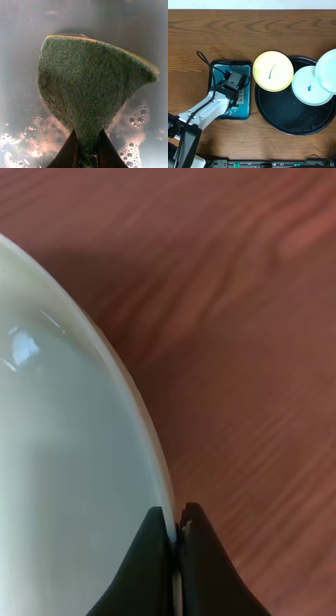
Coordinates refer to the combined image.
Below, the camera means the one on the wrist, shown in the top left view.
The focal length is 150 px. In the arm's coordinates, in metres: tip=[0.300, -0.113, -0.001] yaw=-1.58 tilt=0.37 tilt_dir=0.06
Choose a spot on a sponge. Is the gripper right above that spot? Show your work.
Sponge: pixel (86, 89)
Where the gripper would land: (86, 137)
Offset right in the picture ~ 0.000 m
Offset up in the picture ~ 0.033 m
Picture right, in the arm's axes = (cos(yaw), sin(yaw)) = (cos(-1.58), sin(-1.58)) = (-0.009, -1.000)
Picture up, in the arm's axes = (-sin(yaw), cos(yaw)) = (1.000, -0.009)
Move = offset right * picture right + offset up * picture up = 0.000 * (-0.009, -1.000) + 0.033 * (1.000, -0.009) = (0.033, 0.000) m
Goal = tip + move = (0.300, -0.113) + (0.033, 0.000) = (0.333, -0.113) m
Distance to move = sqrt(0.033**2 + 0.000**2) = 0.033 m
Lined up (within 0.02 m)? 0.033 >= 0.02, so no
